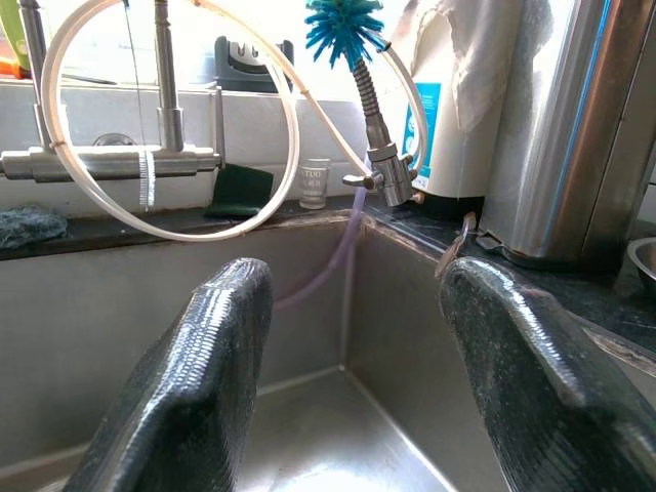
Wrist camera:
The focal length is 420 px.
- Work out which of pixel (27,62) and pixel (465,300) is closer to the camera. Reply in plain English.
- It's pixel (465,300).
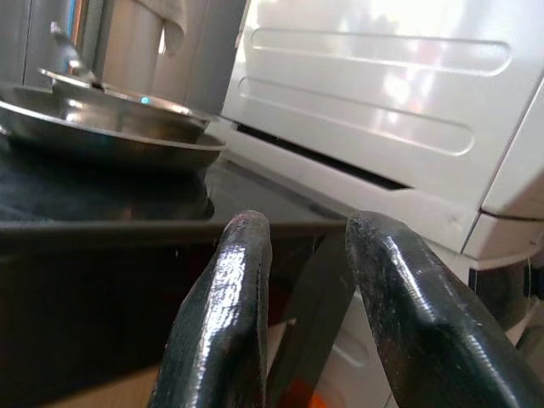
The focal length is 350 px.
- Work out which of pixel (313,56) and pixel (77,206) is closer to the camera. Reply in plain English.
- It's pixel (77,206).
